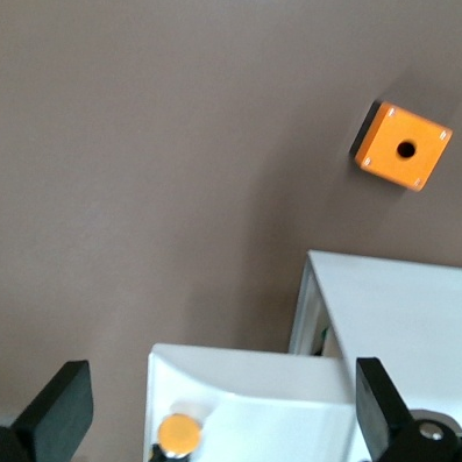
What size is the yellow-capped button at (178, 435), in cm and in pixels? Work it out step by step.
True size ≈ 3.7 cm
Opposite edges: (158, 435), (200, 435)
Size in pixels = 200 - 158 = 42 px
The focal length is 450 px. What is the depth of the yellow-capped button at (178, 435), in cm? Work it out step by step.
Depth = focal length * true size / size in pixels = 450 * 3.7 / 42 = 39.6 cm
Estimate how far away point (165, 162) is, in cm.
55.4
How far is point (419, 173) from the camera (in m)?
0.50
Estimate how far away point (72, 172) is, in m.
0.56
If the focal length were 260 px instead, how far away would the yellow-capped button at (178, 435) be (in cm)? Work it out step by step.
Depth = focal length * true size / size in pixels = 260 * 3.7 / 42 = 22.9 cm
